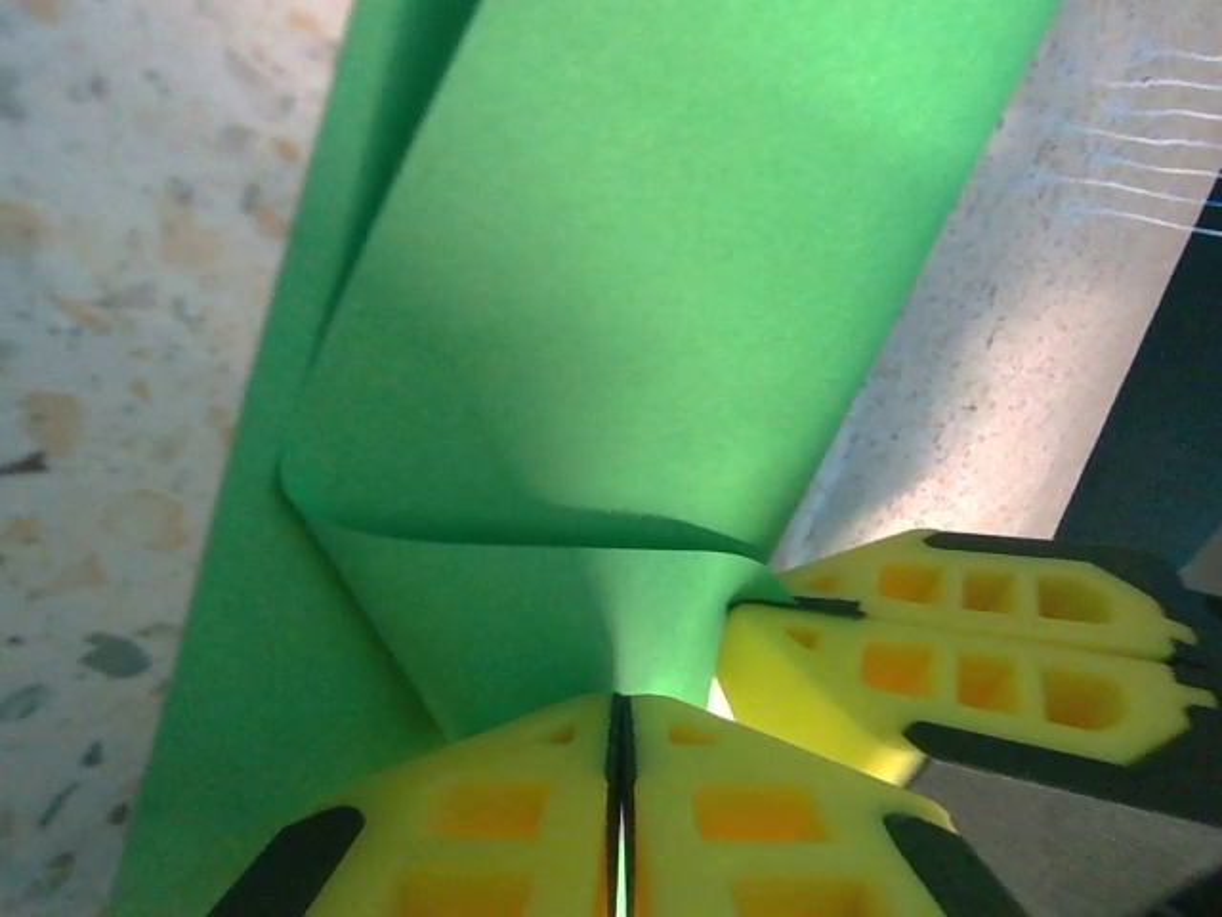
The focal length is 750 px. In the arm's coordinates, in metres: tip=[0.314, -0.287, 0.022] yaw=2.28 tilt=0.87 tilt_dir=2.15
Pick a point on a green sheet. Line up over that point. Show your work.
Green sheet: at (575, 333)
Where the gripper would land: (568, 692)
Error right in the picture ≈ 0.006 m
Error up in the picture ≈ 0.048 m
Picture right, in the arm's axes = (cos(yaw), sin(yaw)) = (cos(2.28), sin(2.28)) = (-0.651, 0.759)
Picture up, in the arm's axes = (-sin(yaw), cos(yaw)) = (-0.759, -0.651)
Move = error right * picture right + error up * picture up = 0.006 * (-0.651, 0.759) + 0.048 * (-0.759, -0.651) = (-0.040, -0.027) m
New position = tip + move = (0.314, -0.287) + (-0.040, -0.027) = (0.274, -0.314) m
Distance to move = sqrt((-0.040)^2 + (-0.027)^2) = 0.048 m
Lined up already (within 0.02 m)? 0.048 >= 0.02, so no
